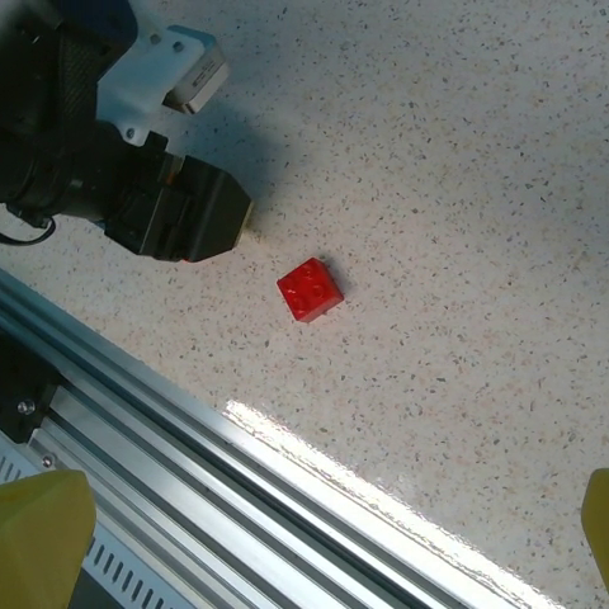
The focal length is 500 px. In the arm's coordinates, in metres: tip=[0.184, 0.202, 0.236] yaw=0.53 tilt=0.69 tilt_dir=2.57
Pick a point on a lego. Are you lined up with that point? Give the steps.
Lego: at (308, 288)
Spot straight below the gripper: (464, 415)
Gap right in the image: about -0.094 m
Gap up in the image: about 0.082 m
Image right, in the arm's axes = (cos(yaw), sin(yaw)) = (cos(0.53), sin(0.53)) = (0.863, 0.506)
Image up, in the arm's axes = (-sin(yaw), cos(yaw)) = (-0.506, 0.863)
Move = gap right * image right + gap up * image up = -0.094 * (0.863, 0.506) + 0.082 * (-0.506, 0.863) = (-0.123, 0.023) m
New position = tip + move = (0.184, 0.202) + (-0.123, 0.023) = (0.061, 0.225) m
Distance to move = sqrt((-0.123)^2 + 0.023^2) = 0.125 m
Lined up (within 0.02 m)? 0.125 >= 0.02, so no
